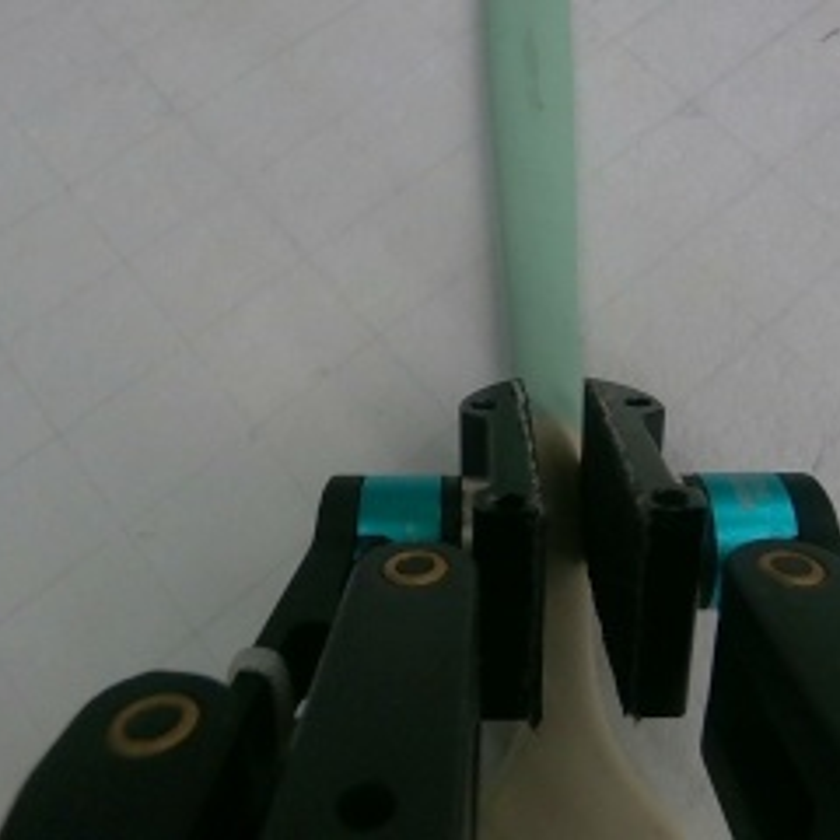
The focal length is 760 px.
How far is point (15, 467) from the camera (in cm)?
11.5
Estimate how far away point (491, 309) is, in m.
0.123
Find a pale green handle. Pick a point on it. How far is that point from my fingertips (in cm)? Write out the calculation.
Where the fingertips would meet: pixel (536, 463), depth ≈ 11.2 cm
Pale green handle: pixel (537, 211), depth ≈ 12.9 cm
Ahead = object depth - fingertip depth = 12.9 - 11.2 = 1.7 cm
Right of the fingertips ≈ 0.1 cm
Down from the fingertips ≈ -4.2 cm
Total distance = √(ahead² + right² + down²) = √(1.7² + 0.1² + (-4.2)²) = 4.5 cm
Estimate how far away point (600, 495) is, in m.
0.088
